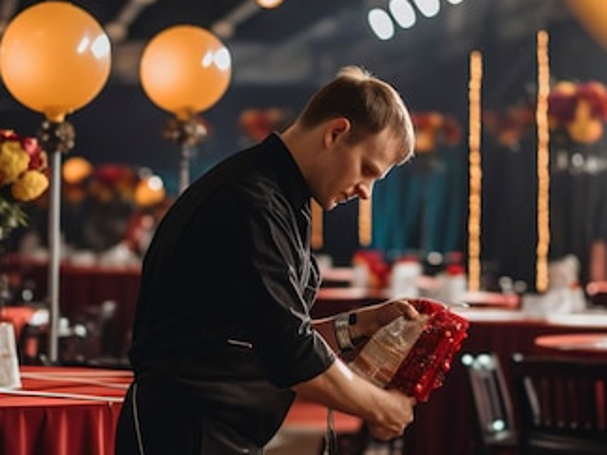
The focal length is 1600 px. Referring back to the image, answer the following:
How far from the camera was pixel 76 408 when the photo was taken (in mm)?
3387

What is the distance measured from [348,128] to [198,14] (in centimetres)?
1539

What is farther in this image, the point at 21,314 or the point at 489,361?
the point at 21,314

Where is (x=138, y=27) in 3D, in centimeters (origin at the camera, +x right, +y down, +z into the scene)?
(-230, -278, 2224)

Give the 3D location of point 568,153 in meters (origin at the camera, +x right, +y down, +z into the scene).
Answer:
(1.57, -0.44, 9.46)

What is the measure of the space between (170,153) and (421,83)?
7.87 m

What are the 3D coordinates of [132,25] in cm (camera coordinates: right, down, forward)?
(-240, -283, 2245)

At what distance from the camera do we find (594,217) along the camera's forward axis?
1338 cm

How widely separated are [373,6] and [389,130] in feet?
56.5

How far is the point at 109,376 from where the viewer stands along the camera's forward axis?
4.00 metres

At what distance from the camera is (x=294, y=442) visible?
8746mm

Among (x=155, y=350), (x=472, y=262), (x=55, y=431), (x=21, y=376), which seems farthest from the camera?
(x=472, y=262)

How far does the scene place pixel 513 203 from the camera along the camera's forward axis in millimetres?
15627

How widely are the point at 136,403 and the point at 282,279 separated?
36 centimetres

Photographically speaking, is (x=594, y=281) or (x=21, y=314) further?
(x=594, y=281)

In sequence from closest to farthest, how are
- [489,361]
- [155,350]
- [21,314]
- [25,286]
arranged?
[155,350]
[489,361]
[21,314]
[25,286]

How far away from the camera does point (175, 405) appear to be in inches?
101

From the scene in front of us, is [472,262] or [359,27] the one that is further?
[359,27]

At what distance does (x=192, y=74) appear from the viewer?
256 inches

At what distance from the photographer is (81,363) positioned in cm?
452

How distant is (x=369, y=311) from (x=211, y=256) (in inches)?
18.3

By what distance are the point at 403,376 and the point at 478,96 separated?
45.7 ft

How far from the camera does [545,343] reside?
20.2ft
